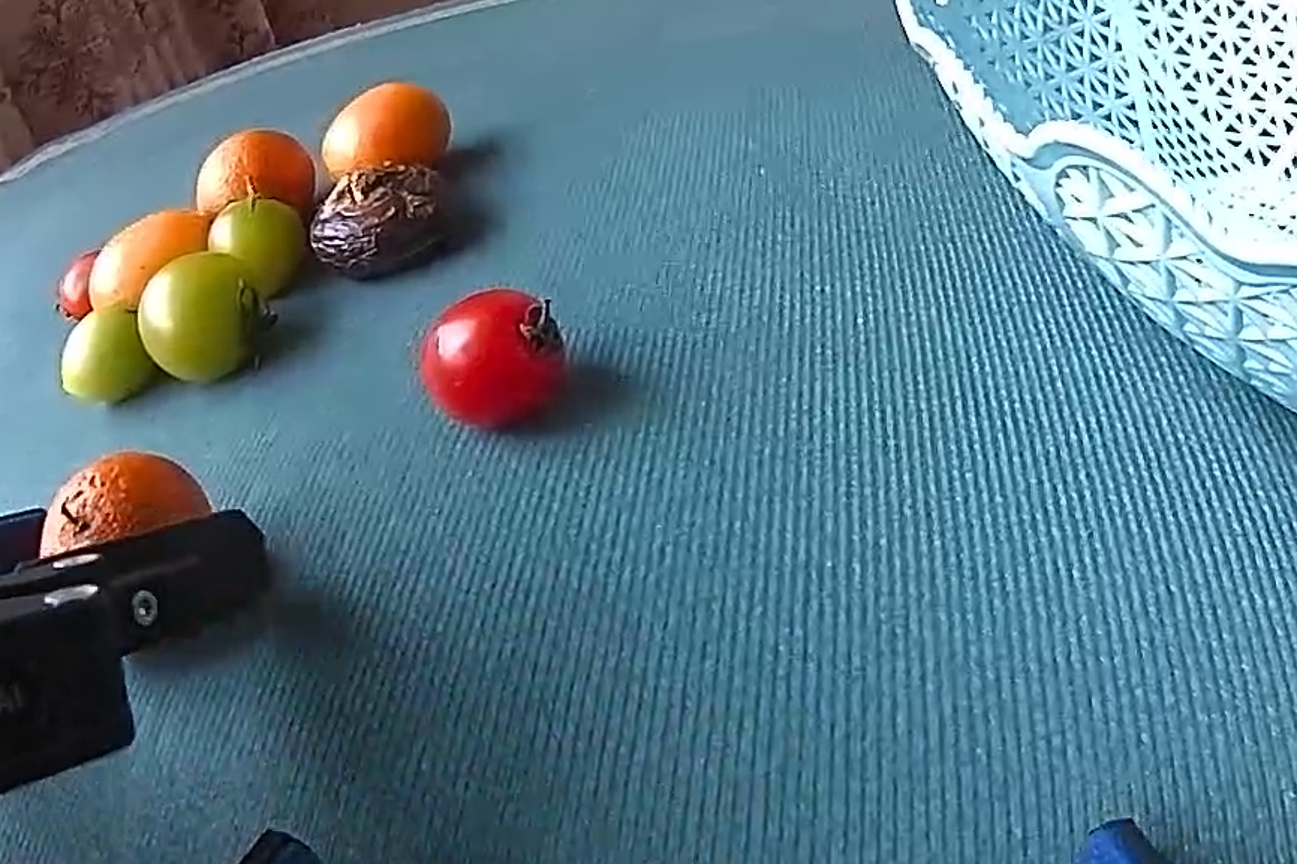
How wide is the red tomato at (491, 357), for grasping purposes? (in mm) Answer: 27 mm.
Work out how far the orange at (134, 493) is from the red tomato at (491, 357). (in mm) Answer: 72 mm.
